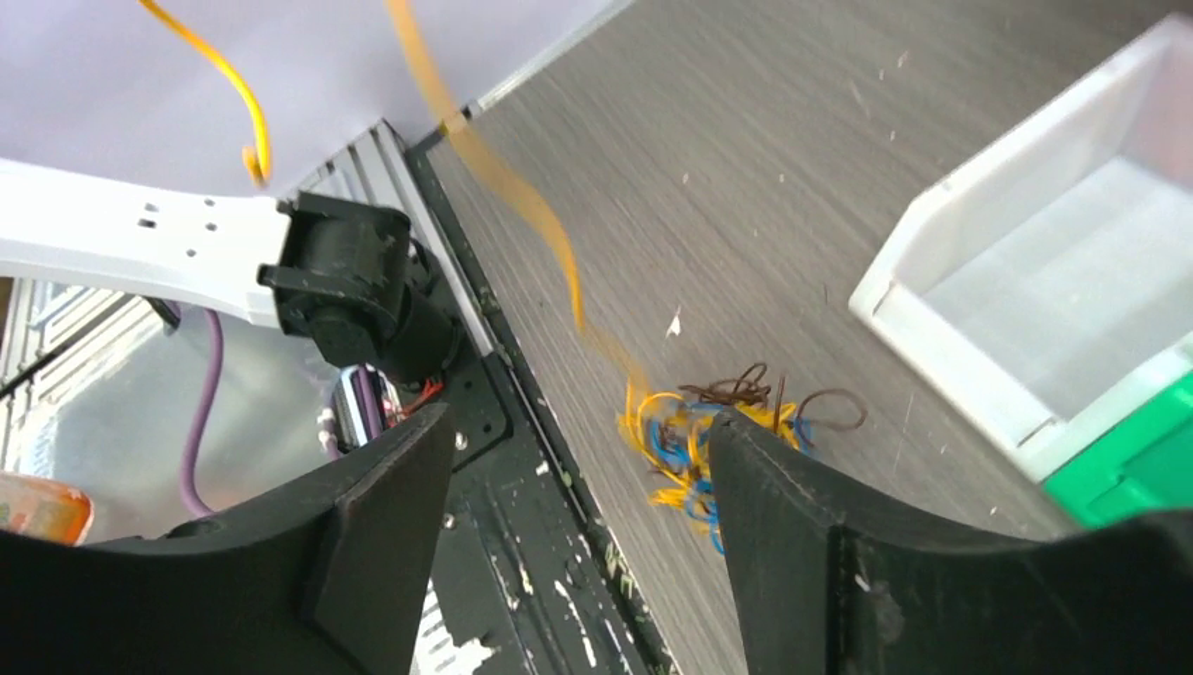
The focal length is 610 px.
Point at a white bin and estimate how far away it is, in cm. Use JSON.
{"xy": [1024, 291], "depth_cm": 32.0}
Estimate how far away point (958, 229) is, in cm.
30.4
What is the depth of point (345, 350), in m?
0.370
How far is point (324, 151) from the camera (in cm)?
64.0
